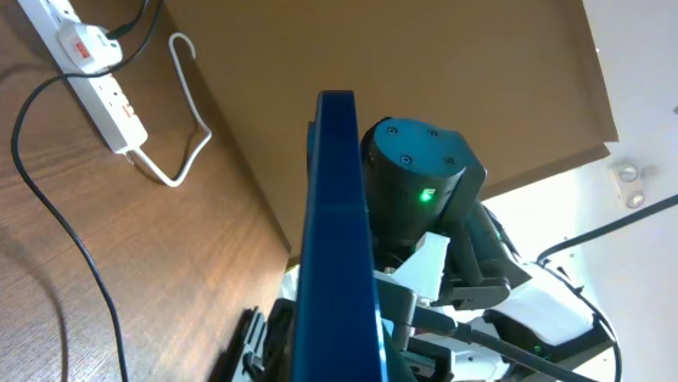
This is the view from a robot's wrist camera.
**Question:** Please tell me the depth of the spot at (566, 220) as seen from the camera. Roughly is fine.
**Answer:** 286 centimetres.

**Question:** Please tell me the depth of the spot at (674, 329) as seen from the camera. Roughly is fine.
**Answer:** 304 centimetres.

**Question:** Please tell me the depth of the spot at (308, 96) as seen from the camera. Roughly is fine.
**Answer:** 89 centimetres.

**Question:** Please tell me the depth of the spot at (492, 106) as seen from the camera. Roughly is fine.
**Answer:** 86 centimetres.

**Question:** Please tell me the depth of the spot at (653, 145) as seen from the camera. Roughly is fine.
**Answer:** 262 centimetres.

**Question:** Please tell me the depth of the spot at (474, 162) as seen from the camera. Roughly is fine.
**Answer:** 23 centimetres.

